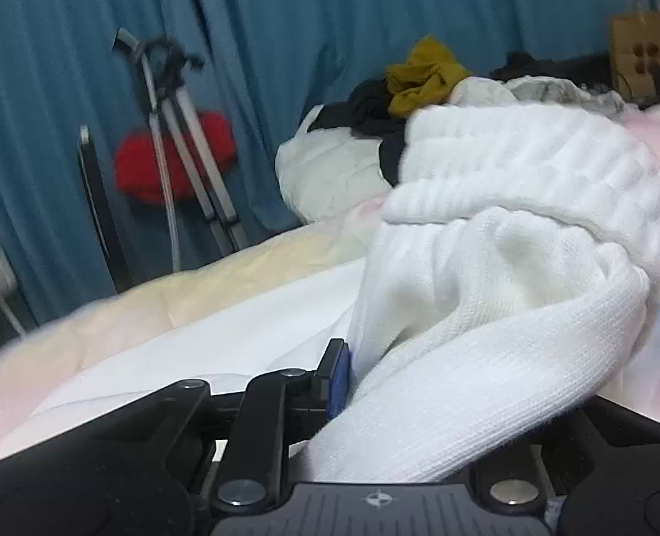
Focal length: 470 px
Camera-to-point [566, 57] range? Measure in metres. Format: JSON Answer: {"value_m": 1.44}
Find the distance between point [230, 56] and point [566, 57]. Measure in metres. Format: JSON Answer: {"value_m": 1.23}
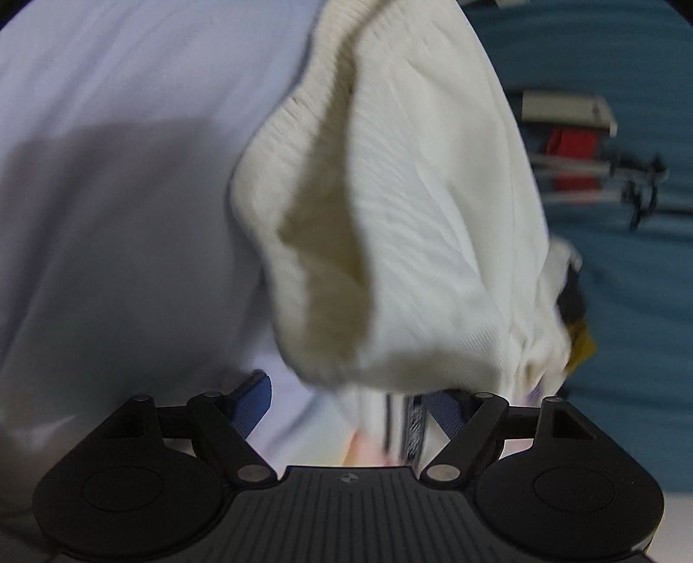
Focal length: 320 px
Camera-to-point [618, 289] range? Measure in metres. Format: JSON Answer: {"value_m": 1.24}
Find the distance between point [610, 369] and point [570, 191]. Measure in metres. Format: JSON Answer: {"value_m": 1.02}
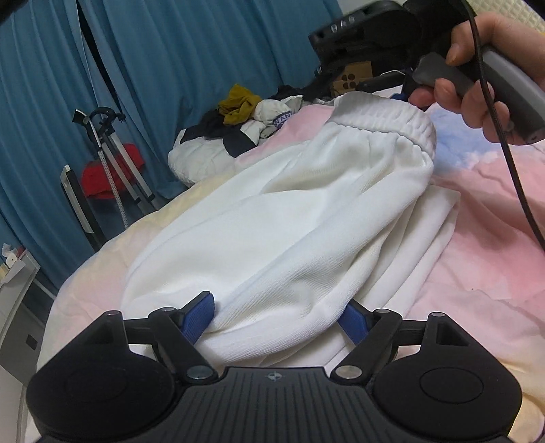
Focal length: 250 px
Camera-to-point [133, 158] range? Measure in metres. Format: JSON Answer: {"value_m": 1.40}
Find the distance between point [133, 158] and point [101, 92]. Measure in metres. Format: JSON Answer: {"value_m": 0.54}
